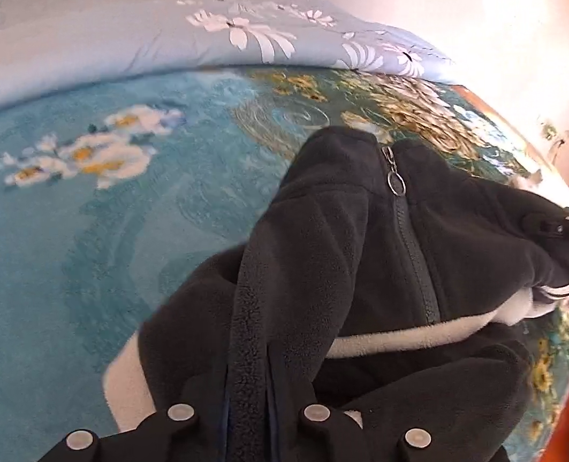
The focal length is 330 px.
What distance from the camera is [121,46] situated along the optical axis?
0.405 m

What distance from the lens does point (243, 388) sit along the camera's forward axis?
0.090 m

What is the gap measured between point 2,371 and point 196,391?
0.181 metres

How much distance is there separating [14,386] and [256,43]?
23.35 inches

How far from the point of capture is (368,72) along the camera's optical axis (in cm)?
71.1

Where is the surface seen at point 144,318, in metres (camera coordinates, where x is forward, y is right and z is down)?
(0.205, -0.095, 0.060)

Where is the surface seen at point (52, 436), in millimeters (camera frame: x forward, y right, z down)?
(132, -138, 123)

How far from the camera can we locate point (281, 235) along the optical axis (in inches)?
6.12

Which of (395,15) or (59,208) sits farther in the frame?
(395,15)

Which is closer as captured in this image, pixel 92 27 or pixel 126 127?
pixel 126 127

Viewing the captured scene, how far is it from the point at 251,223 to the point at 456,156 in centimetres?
43.1

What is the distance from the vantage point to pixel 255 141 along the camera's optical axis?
379 millimetres

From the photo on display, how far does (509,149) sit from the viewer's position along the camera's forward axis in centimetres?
69.4

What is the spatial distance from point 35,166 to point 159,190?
156 millimetres

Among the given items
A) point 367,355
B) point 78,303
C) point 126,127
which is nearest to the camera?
point 367,355

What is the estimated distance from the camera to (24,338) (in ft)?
0.546

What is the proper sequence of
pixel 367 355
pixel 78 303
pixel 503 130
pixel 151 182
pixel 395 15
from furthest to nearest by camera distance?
pixel 395 15, pixel 503 130, pixel 151 182, pixel 78 303, pixel 367 355

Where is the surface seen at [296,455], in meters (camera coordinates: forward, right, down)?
(0.063, 0.004, 0.051)

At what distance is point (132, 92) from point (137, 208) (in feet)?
0.792

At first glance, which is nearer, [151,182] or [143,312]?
[143,312]

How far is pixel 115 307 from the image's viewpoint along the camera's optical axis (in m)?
0.204

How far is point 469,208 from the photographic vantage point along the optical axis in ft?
0.764

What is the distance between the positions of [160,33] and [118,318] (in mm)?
470
